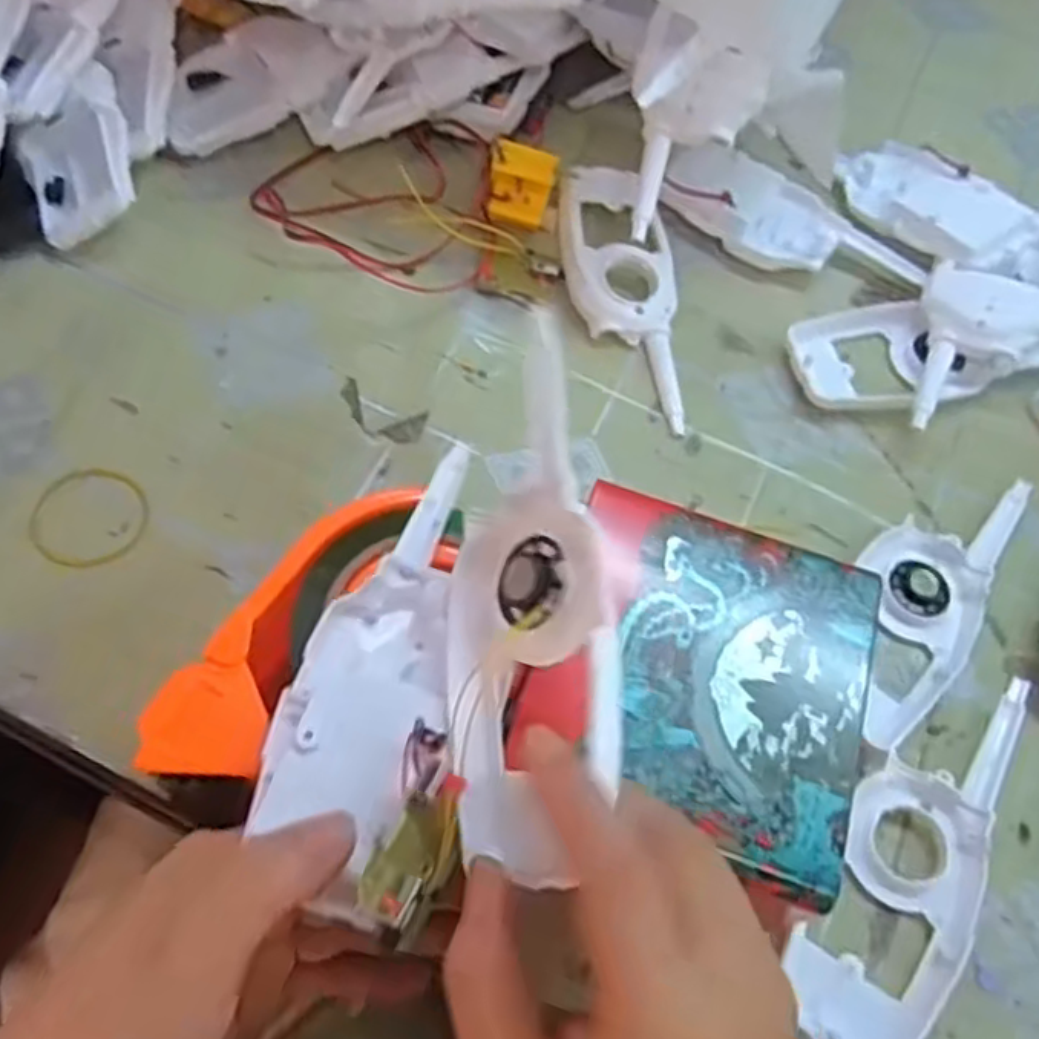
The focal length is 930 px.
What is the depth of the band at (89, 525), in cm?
40.9
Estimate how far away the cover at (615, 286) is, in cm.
48.9
